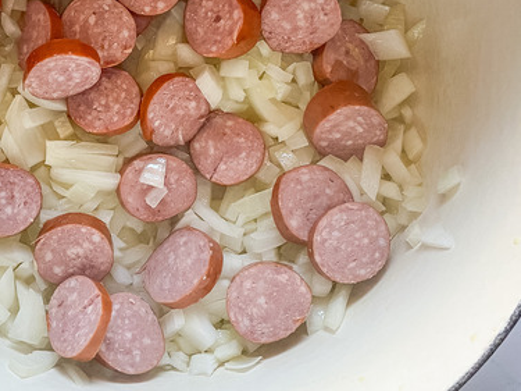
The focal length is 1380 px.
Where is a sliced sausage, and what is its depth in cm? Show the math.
Position in the image: (343, 121)
Edges: (306, 109), (388, 135)
Size in the image = √((388 − 306)² + (135 − 109)²) = 86 px
True size ≈ 3.3 cm
Distance from the camera = focal length × true size / size in the image = 1380 × 3.3 / 86 = 53.0 cm
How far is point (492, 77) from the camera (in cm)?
49.8
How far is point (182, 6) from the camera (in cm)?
54.8
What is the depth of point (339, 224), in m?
0.51
